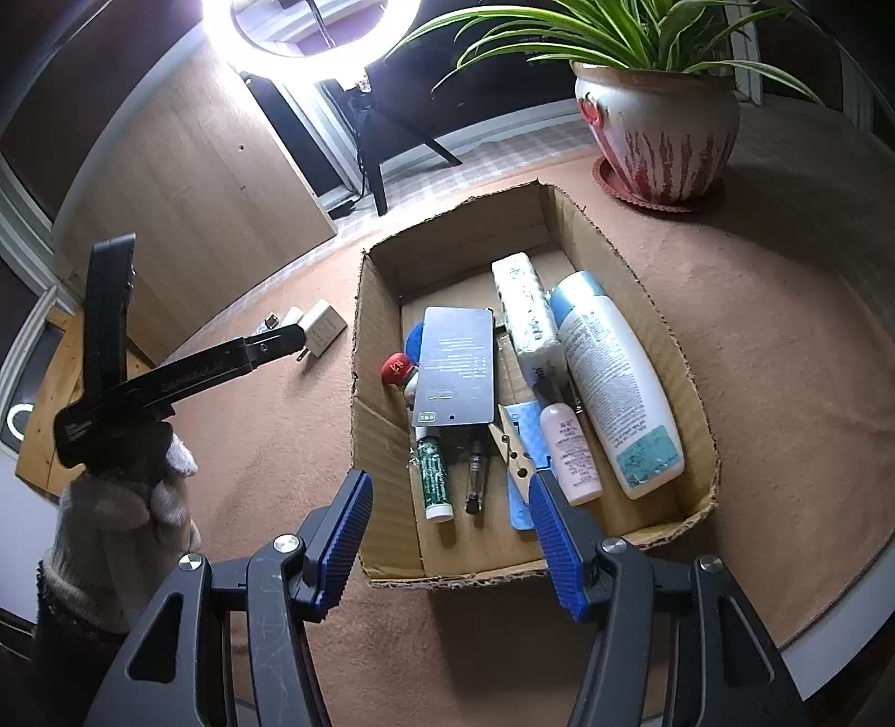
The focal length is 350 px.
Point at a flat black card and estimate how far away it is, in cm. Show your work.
Location: (456, 367)
Edge pixels: (417, 369), (493, 372)
Size in the image = sqrt((493 - 417)**2 + (372 - 369)**2) = 76 px
Real size ~ 5.0 cm
Depth = focal length * real size / size in the image = 350 * 5.0 / 76 = 23.0 cm
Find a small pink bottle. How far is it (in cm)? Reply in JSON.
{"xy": [570, 453], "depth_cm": 16.7}
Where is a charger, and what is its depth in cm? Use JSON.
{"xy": [321, 327], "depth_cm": 31.9}
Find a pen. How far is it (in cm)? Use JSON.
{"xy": [476, 476], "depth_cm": 19.8}
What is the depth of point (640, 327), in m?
0.170
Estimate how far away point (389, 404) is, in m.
0.233
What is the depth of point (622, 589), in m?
0.059
